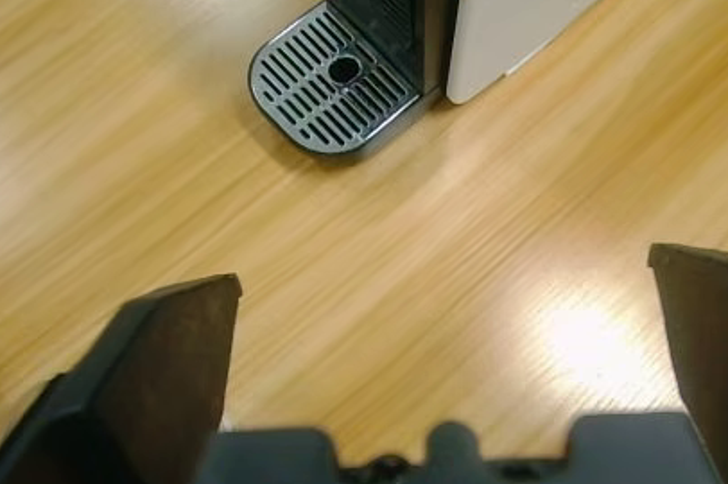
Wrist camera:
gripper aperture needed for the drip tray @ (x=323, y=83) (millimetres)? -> Roughly 87 mm.
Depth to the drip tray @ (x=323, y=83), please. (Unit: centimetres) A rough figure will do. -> About 31 cm.
